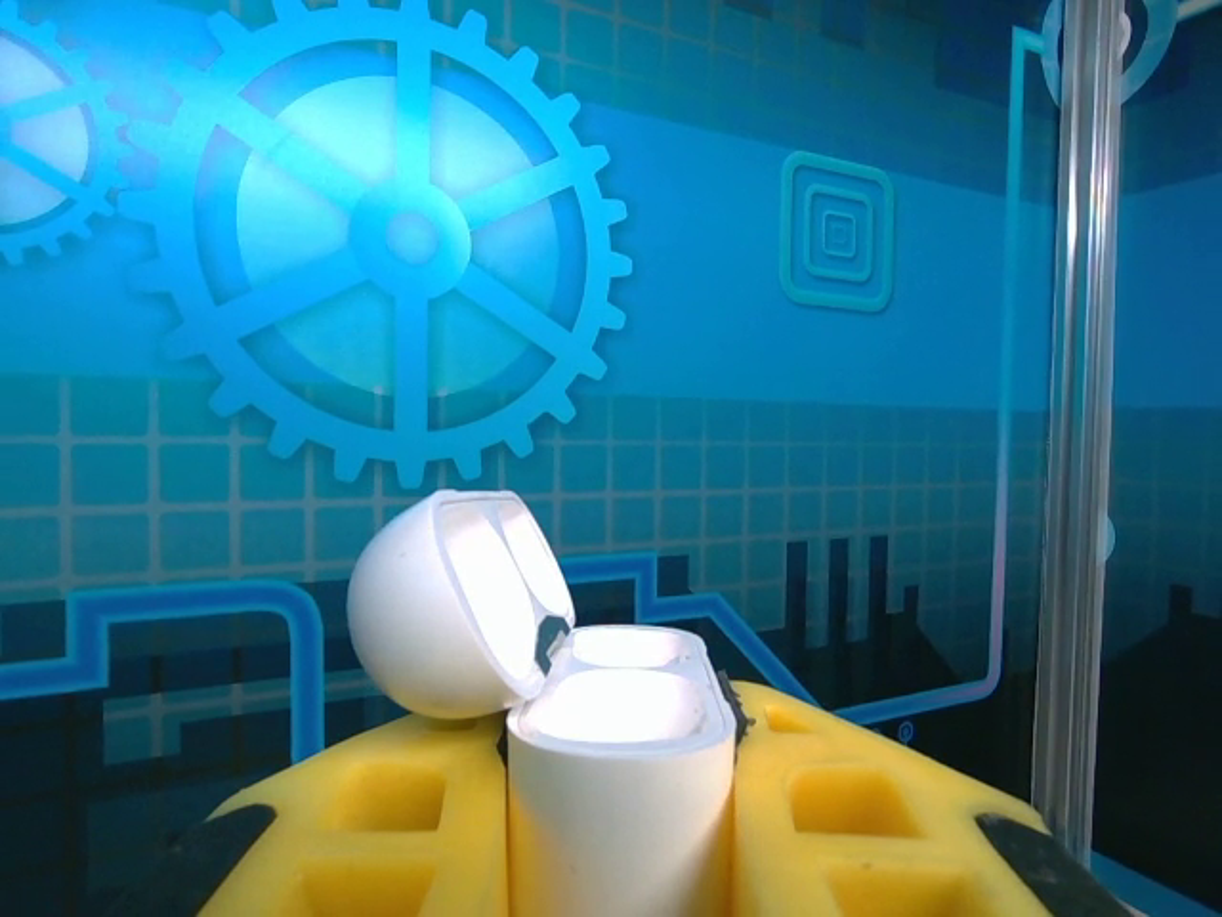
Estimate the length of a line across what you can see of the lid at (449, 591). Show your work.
Physical size ≈ 2.0 cm
Edges: (409, 510), (507, 707)
Apparent size = √((507 - 409)² + (707 - 510)²) = 220 px
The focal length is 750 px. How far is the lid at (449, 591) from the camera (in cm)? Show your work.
Depth = focal length · physical size / apparent size = 750 · 2.0 / 220 = 6.8 cm
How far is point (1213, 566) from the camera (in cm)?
60.3
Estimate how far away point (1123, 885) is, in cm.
65.0
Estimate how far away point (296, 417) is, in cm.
41.1
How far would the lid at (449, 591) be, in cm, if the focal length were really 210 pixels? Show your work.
Depth = focal length · physical size / apparent size = 210 · 2.0 / 220 = 1.9 cm
